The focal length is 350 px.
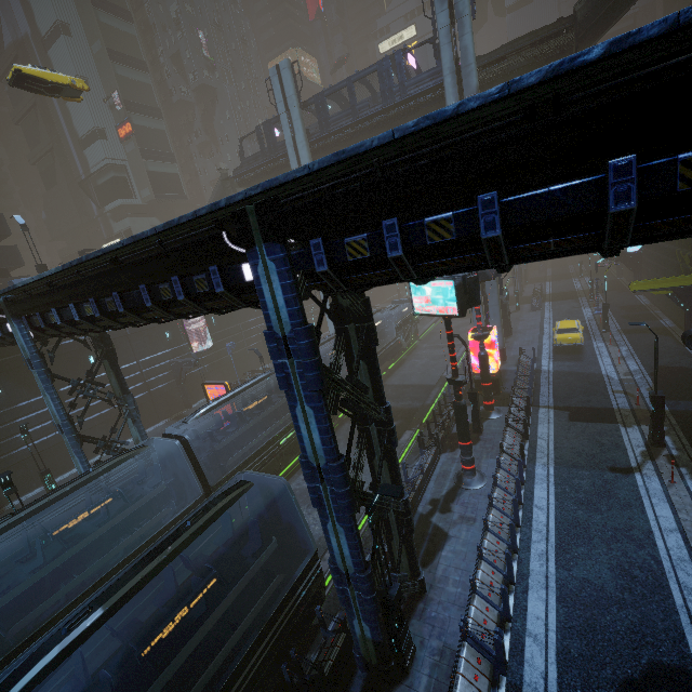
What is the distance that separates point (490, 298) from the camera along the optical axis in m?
26.8

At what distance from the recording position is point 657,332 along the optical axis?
27.2 meters

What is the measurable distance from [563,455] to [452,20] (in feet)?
88.9

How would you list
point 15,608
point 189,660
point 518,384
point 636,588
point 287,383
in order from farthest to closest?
point 518,384
point 15,608
point 636,588
point 189,660
point 287,383

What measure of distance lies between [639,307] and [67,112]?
74.0 m

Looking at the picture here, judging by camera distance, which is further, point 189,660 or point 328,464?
point 189,660

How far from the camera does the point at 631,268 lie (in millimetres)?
37688

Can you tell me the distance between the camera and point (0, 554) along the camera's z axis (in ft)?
58.4

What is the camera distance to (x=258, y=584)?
11.2 metres

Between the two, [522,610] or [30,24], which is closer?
[522,610]

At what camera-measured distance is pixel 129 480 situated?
1496 centimetres

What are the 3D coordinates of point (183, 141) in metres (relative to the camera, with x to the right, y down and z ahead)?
(-30.81, -38.79, 65.50)

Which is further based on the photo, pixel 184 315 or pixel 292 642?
pixel 292 642

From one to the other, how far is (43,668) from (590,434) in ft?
67.5

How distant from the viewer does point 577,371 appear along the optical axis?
23.7 m

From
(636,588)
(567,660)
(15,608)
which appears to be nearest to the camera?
(567,660)

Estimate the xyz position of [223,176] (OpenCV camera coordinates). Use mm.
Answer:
(-13057, -18004, 36812)

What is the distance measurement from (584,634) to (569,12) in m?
98.7

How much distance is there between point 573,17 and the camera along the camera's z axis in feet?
67.9

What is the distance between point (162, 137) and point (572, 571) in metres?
64.9

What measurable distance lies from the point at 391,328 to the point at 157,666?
100 feet

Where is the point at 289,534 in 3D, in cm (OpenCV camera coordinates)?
(-187, 622, 1141)

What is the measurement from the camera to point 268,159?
111 feet
